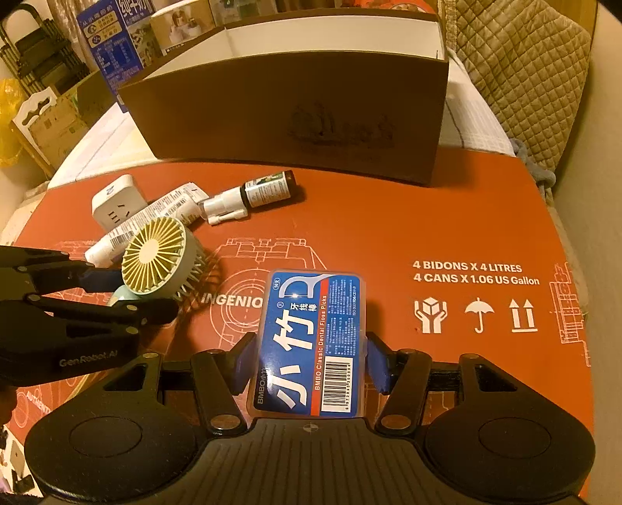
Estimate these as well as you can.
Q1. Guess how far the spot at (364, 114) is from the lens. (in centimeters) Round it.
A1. Its depth is about 20 centimeters.

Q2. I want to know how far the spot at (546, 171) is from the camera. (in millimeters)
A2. Looks like 502 millimeters.

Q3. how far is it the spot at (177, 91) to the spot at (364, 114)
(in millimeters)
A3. It's about 180 millimeters.

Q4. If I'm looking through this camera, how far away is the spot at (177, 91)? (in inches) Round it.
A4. That's 9 inches.

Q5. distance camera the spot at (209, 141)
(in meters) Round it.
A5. Estimated at 0.28 meters.

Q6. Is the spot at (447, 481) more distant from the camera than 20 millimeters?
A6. yes

